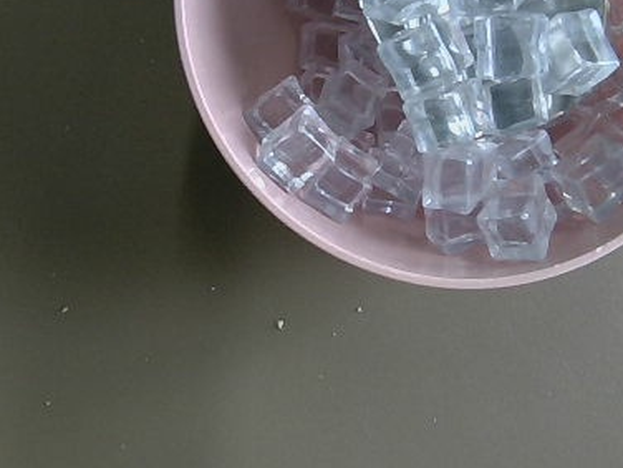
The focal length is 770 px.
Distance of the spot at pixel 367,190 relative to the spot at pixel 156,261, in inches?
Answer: Approximately 4.4 in.
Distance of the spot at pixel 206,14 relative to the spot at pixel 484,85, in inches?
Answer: Approximately 4.1 in.
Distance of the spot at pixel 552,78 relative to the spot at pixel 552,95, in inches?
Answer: Approximately 0.4 in.
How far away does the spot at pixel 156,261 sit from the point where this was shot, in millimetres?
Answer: Approximately 358 mm.
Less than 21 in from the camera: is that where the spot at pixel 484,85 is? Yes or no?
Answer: Yes.
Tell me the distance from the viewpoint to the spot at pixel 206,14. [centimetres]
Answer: Approximately 27.5 cm.
